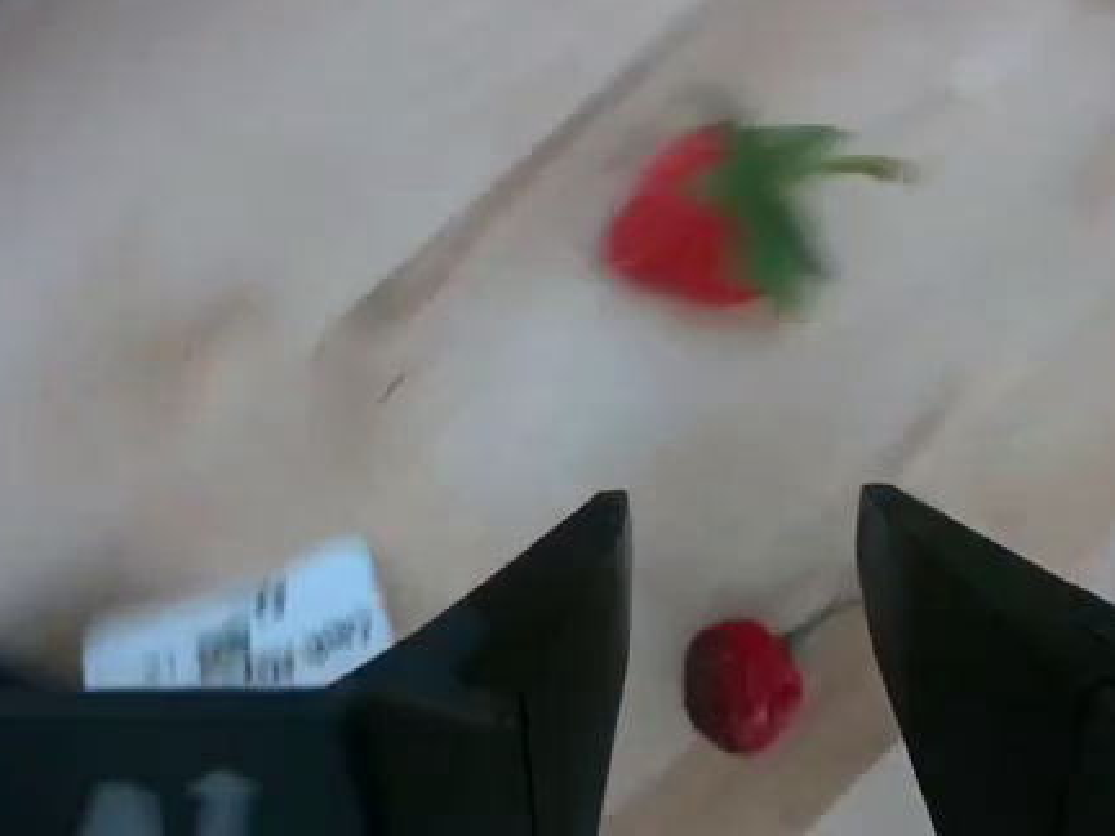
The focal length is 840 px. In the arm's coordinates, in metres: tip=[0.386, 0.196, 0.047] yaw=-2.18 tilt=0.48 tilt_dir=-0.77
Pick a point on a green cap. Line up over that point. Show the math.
Green cap: at (770, 218)
Where the gripper would land: (696, 513)
Offset right in the picture ≈ 0.008 m
Offset up in the picture ≈ 0.047 m
Picture right, in the arm's axes = (cos(yaw), sin(yaw)) = (cos(-2.18), sin(-2.18)) = (-0.572, -0.820)
Picture up, in the arm's axes = (-sin(yaw), cos(yaw)) = (0.820, -0.572)
Move = offset right · picture right + offset up · picture up = 0.008 · (-0.572, -0.820) + 0.047 · (0.820, -0.572) = (0.034, -0.033) m
Goal = tip + move = (0.386, 0.196) + (0.034, -0.033) = (0.420, 0.163) m
Distance to move = √(0.034² + (-0.033)²) = 0.047 m
Lined up already (within 0.02 m)? 0.047 ≥ 0.02, so no
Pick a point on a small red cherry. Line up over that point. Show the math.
Small red cherry: at (739, 679)
Where the gripper would land: (696, 513)
Offset right in the picture ≈ 0.005 m
Offset up in the picture ≈ -0.027 m
Picture right, in the arm's axes = (cos(yaw), sin(yaw)) = (cos(-2.18), sin(-2.18)) = (-0.572, -0.820)
Picture up, in the arm's axes = (-sin(yaw), cos(yaw)) = (0.820, -0.572)
Move = offset right · picture right + offset up · picture up = 0.005 · (-0.572, -0.820) + (-0.027) · (0.820, -0.572) = (-0.025, 0.011) m
Goal = tip + move = (0.386, 0.196) + (-0.025, 0.011) = (0.361, 0.207) m
Distance to move = √((-0.025)² + 0.011²) = 0.027 m
Lined up already (within 0.02 m)? 0.027 ≥ 0.02, so no
